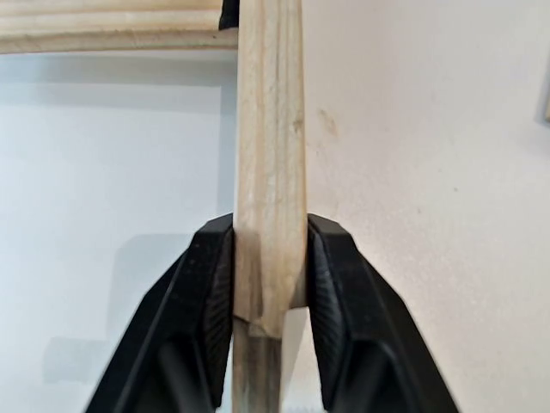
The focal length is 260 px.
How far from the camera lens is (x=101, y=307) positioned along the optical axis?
0.354ft

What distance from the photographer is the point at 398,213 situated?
0.115m

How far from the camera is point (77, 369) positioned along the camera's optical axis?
0.103m

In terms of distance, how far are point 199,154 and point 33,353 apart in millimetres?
106

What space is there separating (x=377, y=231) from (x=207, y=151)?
0.277ft

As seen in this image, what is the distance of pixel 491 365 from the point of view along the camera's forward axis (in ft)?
0.333

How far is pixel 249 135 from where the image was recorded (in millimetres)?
85

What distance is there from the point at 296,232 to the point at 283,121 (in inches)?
1.46

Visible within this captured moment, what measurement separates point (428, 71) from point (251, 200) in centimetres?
11.9

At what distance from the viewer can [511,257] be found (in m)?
0.110

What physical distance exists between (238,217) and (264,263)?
1.6cm

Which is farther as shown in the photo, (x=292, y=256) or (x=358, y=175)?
(x=358, y=175)

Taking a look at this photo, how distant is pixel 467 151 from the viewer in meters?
0.121

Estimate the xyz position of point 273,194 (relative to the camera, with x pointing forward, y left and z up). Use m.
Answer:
(0.079, 0.000, 0.006)

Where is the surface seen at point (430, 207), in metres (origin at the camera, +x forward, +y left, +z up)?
(0.115, -0.069, 0.003)

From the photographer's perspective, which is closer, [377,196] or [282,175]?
[282,175]

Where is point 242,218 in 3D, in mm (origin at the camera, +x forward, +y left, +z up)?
(78, 9, -2)

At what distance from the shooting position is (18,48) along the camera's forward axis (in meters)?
0.108

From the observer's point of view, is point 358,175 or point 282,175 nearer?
point 282,175

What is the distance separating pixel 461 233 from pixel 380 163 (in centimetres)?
4.6

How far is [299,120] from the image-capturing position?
86 millimetres
